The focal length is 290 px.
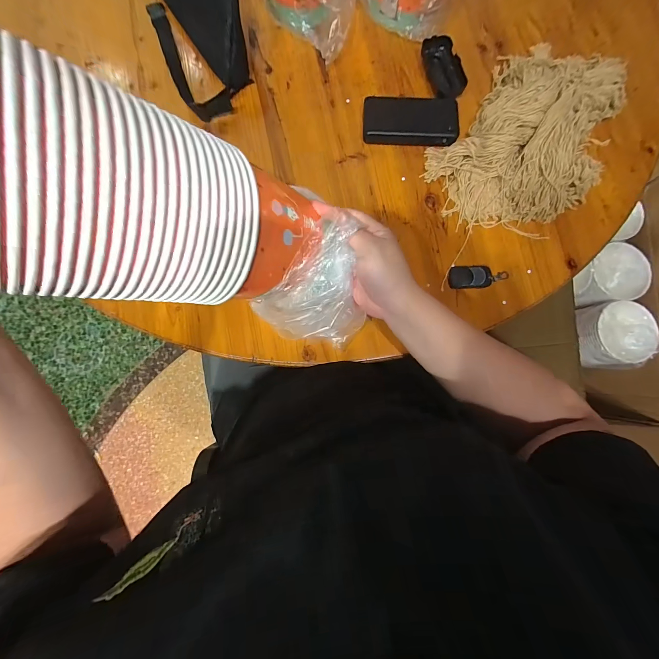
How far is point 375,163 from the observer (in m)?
0.485

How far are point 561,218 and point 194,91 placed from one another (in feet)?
2.151

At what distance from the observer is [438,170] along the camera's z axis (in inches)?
18.47

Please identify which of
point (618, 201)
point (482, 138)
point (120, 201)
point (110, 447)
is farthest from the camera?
point (110, 447)

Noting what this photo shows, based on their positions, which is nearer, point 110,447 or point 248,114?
point 248,114

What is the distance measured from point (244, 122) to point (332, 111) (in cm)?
15.1

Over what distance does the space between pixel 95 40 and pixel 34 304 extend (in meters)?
1.140

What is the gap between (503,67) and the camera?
1.657 ft

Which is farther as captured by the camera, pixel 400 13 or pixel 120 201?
pixel 400 13

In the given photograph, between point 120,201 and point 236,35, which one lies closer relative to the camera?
point 120,201

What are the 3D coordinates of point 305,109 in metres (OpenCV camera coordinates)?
(-0.041, -0.375, 0.494)

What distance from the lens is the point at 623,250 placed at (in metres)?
0.802

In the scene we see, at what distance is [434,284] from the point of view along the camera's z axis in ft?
1.507

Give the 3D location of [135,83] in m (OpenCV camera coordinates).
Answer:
(-0.333, -0.423, 0.499)

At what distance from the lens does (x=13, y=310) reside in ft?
3.863

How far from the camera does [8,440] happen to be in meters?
0.245

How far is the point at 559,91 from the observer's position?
0.405m

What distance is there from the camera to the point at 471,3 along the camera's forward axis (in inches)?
20.61

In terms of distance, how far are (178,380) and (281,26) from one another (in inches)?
44.02

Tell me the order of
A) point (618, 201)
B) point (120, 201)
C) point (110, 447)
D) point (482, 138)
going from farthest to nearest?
point (110, 447) → point (618, 201) → point (482, 138) → point (120, 201)

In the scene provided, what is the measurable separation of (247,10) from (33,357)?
1.401 metres

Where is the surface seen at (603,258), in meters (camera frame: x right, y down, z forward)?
(0.772, -0.198, 0.817)

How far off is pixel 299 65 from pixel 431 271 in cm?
42.8
